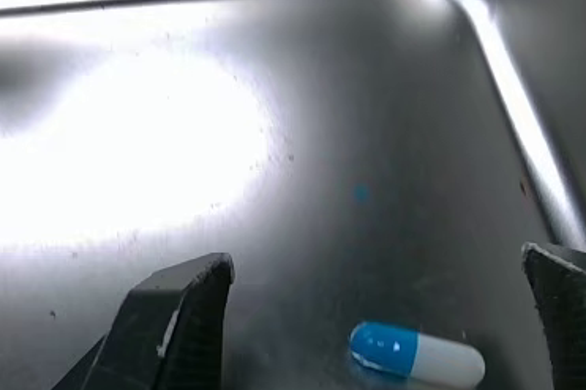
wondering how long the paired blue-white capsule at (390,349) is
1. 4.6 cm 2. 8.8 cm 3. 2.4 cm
3.
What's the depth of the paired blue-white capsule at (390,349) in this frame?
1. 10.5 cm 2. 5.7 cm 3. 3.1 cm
1.
